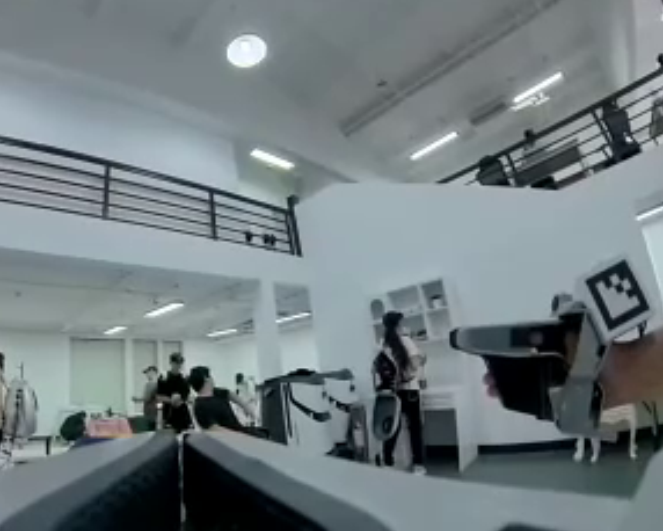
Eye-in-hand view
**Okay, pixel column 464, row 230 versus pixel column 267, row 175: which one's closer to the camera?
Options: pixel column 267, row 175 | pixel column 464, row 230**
pixel column 464, row 230

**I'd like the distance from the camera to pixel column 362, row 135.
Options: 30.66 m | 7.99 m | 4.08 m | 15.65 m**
7.99 m

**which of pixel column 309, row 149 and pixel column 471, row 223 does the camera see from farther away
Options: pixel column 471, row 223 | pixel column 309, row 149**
pixel column 309, row 149

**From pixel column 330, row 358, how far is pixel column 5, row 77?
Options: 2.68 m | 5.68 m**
5.68 m

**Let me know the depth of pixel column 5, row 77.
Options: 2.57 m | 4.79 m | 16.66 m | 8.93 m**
2.57 m

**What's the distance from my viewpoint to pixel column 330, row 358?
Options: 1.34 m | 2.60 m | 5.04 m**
5.04 m

